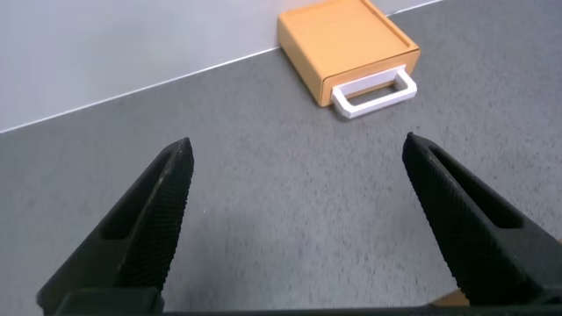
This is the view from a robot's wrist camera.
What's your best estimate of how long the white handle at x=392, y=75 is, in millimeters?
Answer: My estimate is 151 millimeters.
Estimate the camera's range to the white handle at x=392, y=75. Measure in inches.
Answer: Maybe 21 inches.
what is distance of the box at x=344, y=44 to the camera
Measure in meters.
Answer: The box at x=344, y=44 sits about 0.53 meters away.
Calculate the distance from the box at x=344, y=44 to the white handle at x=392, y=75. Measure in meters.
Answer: Just about 0.11 meters.
